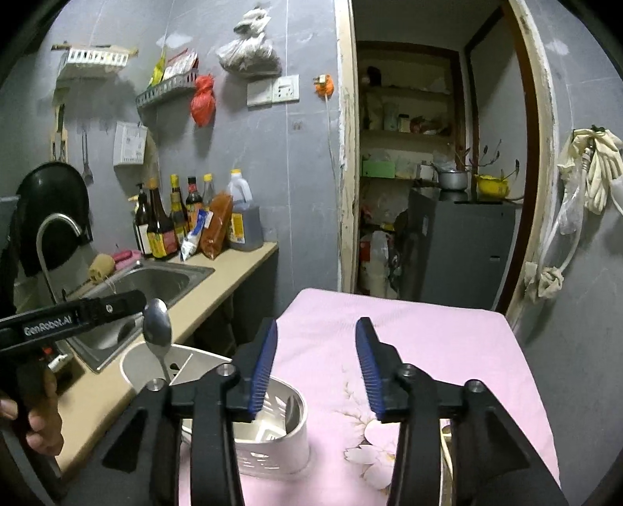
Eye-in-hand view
Give me the depth of the spot at (347, 276). Use cm.
~80.6 cm

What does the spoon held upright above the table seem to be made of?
Shiny metal

At what distance from the camera does the spoon at (157, 324) appear, in cm?
~18.8 cm

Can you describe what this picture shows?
A gripper's black jaws reach over a cloth-covered table in a kitchen, with a sink and bottles on the left and a doorway into another room behind.

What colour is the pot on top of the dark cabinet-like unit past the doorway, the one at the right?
Yellow

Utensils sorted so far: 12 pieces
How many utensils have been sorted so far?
12 pieces

